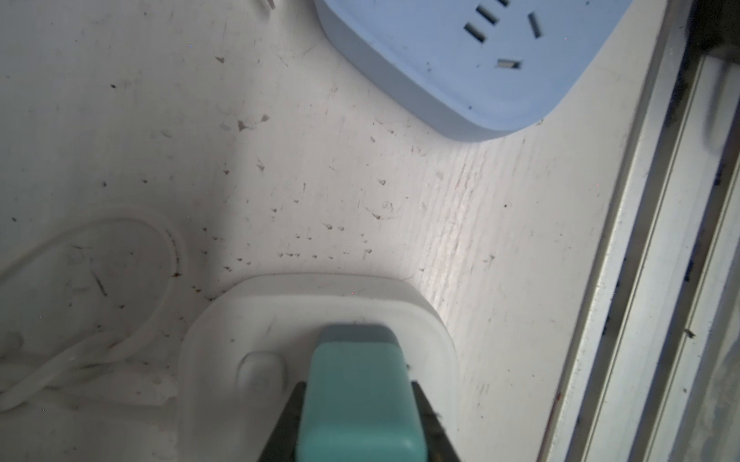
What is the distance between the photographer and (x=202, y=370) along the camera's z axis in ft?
0.332

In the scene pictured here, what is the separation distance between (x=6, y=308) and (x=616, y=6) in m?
0.252

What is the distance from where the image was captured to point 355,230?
131 mm

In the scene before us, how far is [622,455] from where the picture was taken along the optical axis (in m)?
0.155

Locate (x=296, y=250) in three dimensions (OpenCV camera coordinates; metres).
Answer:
(-0.032, 0.008, 0.130)

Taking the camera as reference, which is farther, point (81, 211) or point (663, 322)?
point (663, 322)

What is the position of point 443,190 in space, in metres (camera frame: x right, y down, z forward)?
(0.031, -0.016, 0.132)

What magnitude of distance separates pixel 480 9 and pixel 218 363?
0.445 feet

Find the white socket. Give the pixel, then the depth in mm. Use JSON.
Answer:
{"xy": [252, 314], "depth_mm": 102}

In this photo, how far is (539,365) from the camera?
0.146 m

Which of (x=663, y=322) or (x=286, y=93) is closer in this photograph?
(x=286, y=93)

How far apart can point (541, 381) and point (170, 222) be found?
0.579 ft

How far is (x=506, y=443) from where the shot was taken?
15.0 cm

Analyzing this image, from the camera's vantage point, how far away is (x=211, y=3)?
4.56 inches

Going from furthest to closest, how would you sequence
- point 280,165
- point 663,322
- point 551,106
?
point 663,322
point 280,165
point 551,106

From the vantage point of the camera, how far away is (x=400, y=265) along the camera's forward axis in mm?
135

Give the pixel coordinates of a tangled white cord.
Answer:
(14, 370)

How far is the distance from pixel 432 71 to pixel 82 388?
0.185 m

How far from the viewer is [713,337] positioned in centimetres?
15.0

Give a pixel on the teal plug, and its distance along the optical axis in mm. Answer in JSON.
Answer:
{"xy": [360, 418], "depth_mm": 64}
